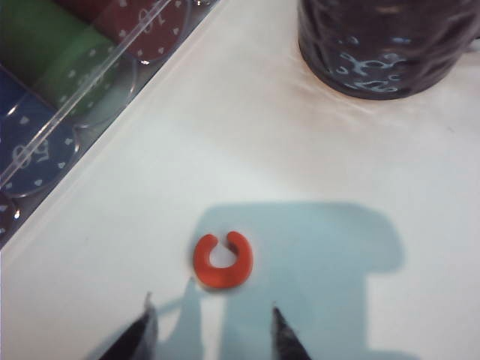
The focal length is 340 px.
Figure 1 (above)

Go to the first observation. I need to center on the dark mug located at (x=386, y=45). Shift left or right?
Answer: Easy: right.
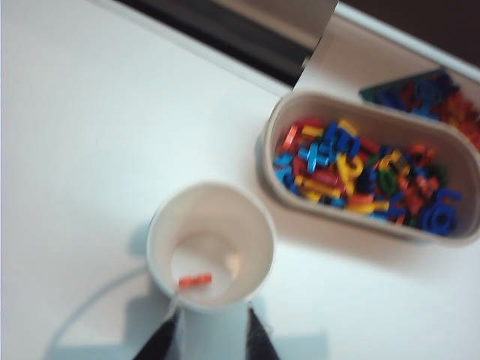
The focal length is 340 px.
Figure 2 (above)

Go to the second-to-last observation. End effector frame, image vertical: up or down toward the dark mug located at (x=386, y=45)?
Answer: Go up to aim at the dark mug located at (x=386, y=45).
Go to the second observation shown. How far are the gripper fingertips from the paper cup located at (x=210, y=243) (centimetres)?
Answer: I estimate 17.5cm.
